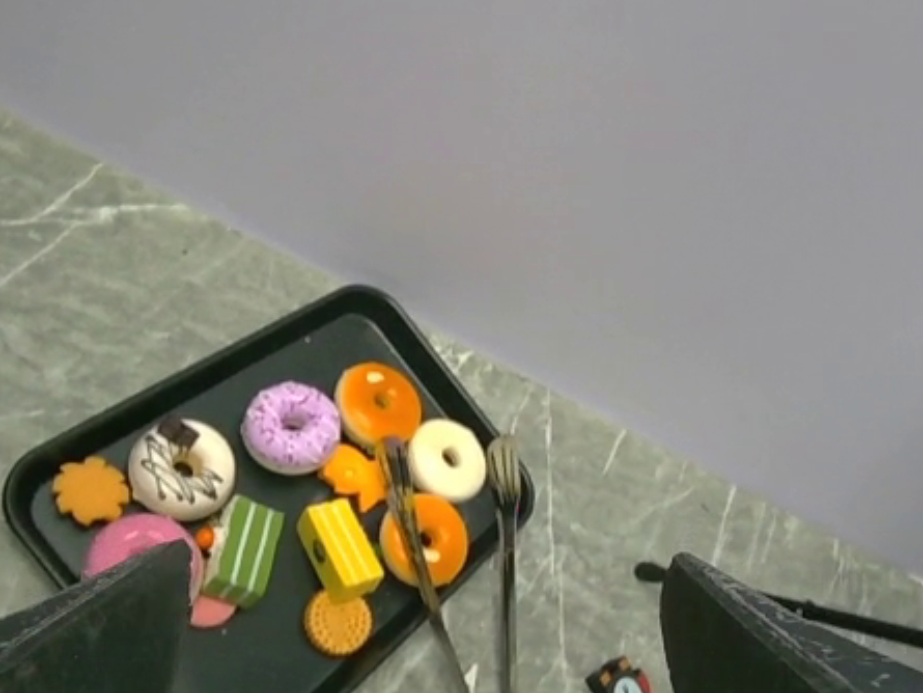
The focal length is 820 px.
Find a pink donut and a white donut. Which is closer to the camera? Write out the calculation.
Pink donut: at (289, 426), depth ≈ 58.7 cm
White donut: at (179, 482), depth ≈ 51.9 cm
Comparison: 51.9 < 58.7
Answer: white donut
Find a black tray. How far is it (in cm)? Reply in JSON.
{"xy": [254, 685], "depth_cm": 52.6}
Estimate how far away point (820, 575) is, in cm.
87.4
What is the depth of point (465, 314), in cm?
70.7
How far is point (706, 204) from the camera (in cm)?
57.7
